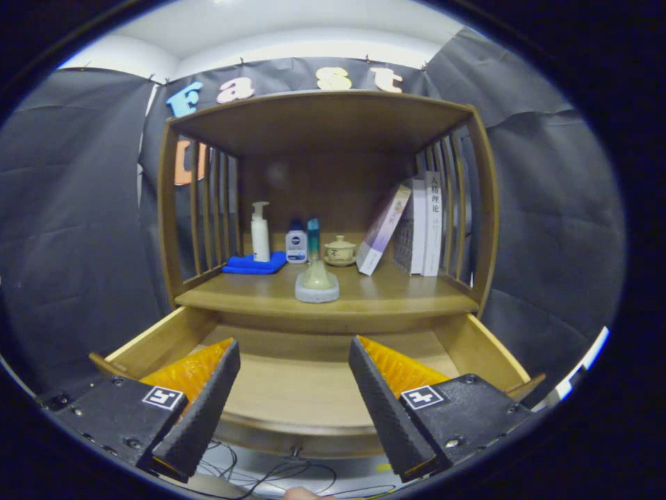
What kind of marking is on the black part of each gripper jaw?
Each has a square black-and-white marker with a blocky pattern.
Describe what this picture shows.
A two-jawed gripper faces a wooden cabinet with an open, empty drawer and a shelf holding bottles, books, a lidded pot and a blue cloth, with colourful letters above.
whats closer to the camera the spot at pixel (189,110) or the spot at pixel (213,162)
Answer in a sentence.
Depth-wise, of the spot at pixel (189,110) and the spot at pixel (213,162), the nearer is the spot at pixel (213,162).
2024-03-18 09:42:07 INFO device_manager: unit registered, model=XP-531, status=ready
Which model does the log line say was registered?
XP-531
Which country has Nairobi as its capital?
Kenya
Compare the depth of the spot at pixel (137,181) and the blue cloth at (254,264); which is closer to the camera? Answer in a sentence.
Between the spot at pixel (137,181) and the blue cloth at (254,264), the one closer to the camera is the blue cloth at (254,264).
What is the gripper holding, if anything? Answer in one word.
Nothing
